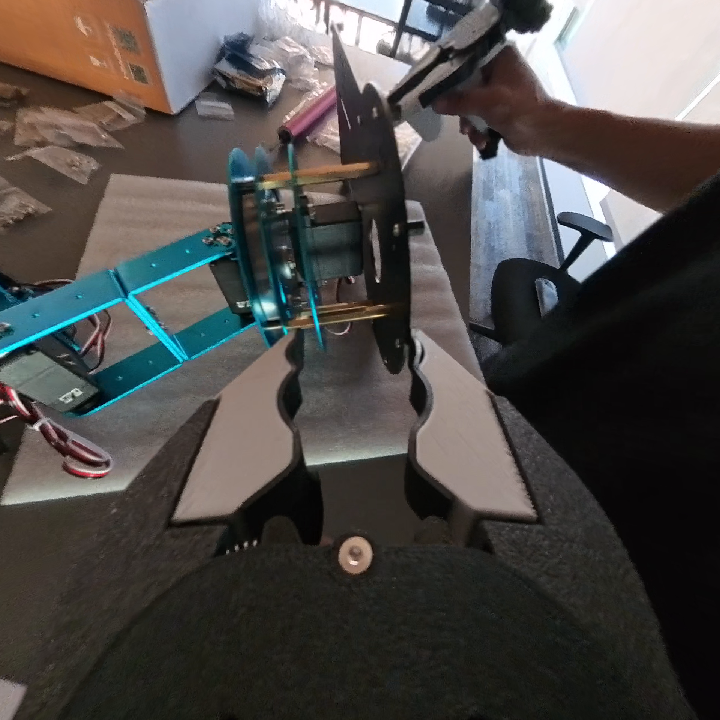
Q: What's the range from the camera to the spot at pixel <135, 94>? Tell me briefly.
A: From the viewpoint of this photo, the spot at pixel <135, 94> is 32.9 cm away.
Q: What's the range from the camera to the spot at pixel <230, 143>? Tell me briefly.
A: From the viewpoint of this photo, the spot at pixel <230, 143> is 34.3 cm away.
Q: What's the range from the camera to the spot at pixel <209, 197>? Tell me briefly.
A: From the viewpoint of this photo, the spot at pixel <209, 197> is 29.3 cm away.
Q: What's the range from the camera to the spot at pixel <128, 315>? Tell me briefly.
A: From the viewpoint of this photo, the spot at pixel <128, 315> is 22.1 cm away.
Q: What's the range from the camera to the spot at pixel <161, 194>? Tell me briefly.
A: From the viewpoint of this photo, the spot at pixel <161, 194> is 28.2 cm away.
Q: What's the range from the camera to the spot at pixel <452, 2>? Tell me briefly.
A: From the viewpoint of this photo, the spot at pixel <452, 2> is 152.3 cm away.
